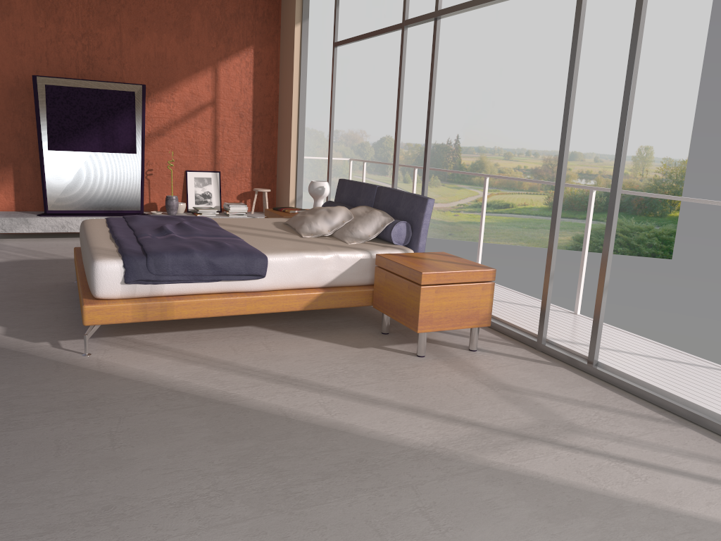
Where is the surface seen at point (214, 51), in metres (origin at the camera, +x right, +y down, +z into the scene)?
(-1.91, -2.85, 8.15)

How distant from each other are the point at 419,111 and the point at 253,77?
16.7 metres

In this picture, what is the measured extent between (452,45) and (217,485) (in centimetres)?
2351

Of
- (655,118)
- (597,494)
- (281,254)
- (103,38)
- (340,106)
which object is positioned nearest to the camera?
(597,494)

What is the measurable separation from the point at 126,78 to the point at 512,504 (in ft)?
23.6

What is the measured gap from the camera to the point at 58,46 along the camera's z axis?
7.39m

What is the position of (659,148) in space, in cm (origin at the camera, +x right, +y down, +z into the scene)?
(1078, -441, 2253)

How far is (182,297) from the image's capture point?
12.8 ft

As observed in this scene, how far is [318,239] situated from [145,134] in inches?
168

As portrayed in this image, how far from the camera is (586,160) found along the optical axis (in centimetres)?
2319

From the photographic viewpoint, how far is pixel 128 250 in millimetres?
3872

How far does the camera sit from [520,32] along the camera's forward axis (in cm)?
2293

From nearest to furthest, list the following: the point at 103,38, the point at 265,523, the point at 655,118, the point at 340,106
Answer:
1. the point at 265,523
2. the point at 103,38
3. the point at 655,118
4. the point at 340,106

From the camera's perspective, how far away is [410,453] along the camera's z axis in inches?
108

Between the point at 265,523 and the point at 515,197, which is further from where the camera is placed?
the point at 515,197

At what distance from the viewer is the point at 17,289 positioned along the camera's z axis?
16.7 feet

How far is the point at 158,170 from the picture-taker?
816 centimetres

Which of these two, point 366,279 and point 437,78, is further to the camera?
point 437,78

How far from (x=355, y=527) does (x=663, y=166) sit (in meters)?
23.6

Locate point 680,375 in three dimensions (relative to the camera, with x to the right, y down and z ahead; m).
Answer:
(1.90, 0.62, 3.70)

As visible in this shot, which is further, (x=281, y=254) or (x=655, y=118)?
(x=655, y=118)

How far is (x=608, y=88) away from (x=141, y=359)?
74.3 ft

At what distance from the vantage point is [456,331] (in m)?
4.58
